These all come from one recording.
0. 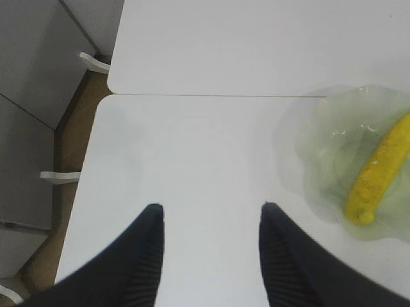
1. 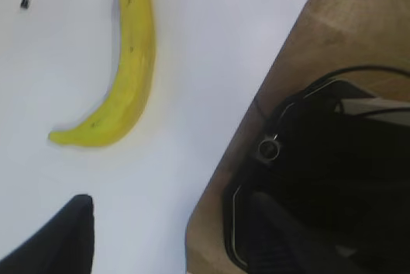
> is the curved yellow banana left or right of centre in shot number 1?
Left
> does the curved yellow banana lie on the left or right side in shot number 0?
Right
